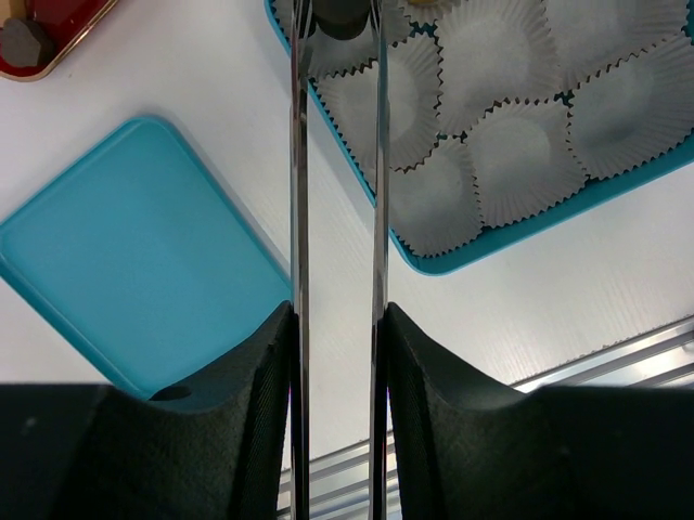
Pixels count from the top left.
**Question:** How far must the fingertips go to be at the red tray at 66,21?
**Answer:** I estimate 25.7 centimeters.

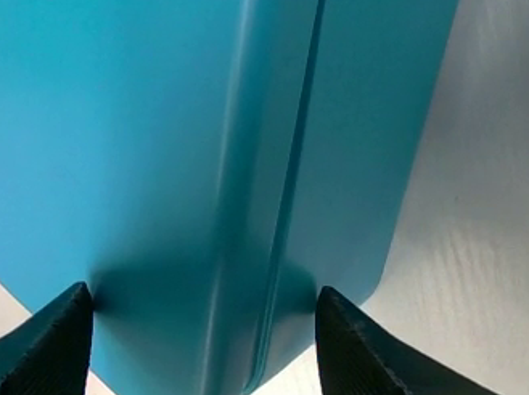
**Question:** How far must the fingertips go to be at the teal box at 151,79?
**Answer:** I estimate 5.9 centimeters.

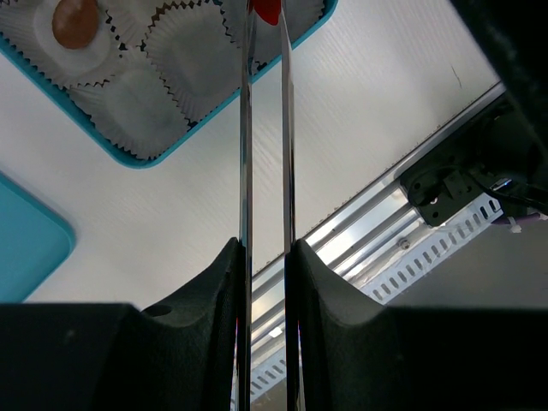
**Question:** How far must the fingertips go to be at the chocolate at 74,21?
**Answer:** I estimate 20.3 centimeters.

